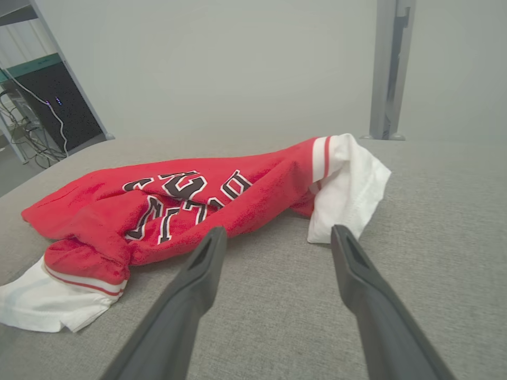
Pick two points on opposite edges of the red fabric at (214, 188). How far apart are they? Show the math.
Physical size ≈ 23.8 cm
Opposite edges: (47, 249), (311, 154)
Size in the image = sqrt((311 - 47)^2 + (249 - 154)^2) = 281 px
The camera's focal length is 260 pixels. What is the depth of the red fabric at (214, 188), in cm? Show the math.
Distance = focal length * physical size / size in the image = 260 * 23.8 / 281 = 22.0 cm
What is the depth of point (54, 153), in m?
1.546
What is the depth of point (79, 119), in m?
1.663
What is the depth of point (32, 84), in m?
1.358
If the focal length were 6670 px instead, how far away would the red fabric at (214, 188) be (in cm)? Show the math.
Distance = focal length * physical size / size in the image = 6670 * 23.8 / 281 = 564.9 cm
